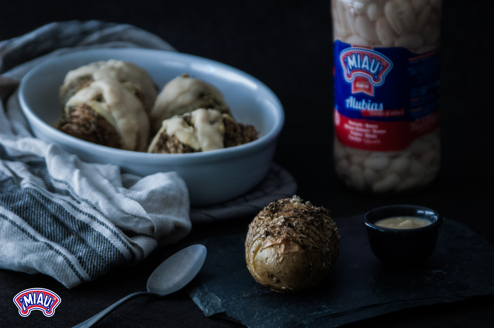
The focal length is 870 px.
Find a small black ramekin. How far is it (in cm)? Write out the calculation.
Pixel: (403, 238)
Edges: (367, 234), (436, 236)
Span in the image = √((436 - 367)² + (236 - 234)²) = 69 px
True span ≈ 4.7 cm
Depth = focal length × true span / span in the image = 870 × 4.7 / 69 = 59.3 cm
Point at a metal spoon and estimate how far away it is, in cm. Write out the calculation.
Pixel: (163, 279)
Edges: (72, 327), (205, 252)
Span in the image = √((205 - 72)² + (327 - 252)²) = 153 px
True span ≈ 10.6 cm
Depth = focal length × true span / span in the image = 870 × 10.6 / 153 = 60.3 cm
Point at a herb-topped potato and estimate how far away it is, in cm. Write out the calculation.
Pixel: (291, 245)
Edges: (256, 280), (328, 210)
Span in the image = √((328 - 256)² + (280 - 210)²) = 100 px
True span ≈ 6.6 cm
Depth = focal length × true span / span in the image = 870 × 6.6 / 100 = 57.4 cm
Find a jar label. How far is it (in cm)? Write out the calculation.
Pixel: (384, 96)
Edges: (334, 97), (438, 95)
Span in the image = √((438 - 334)² + (97 - 95)²) = 104 px
True span ≈ 8.2 cm
Depth = focal length × true span / span in the image = 870 × 8.2 / 104 = 68.6 cm
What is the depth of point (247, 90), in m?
0.80
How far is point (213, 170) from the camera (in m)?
0.67
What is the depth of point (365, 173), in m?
0.71
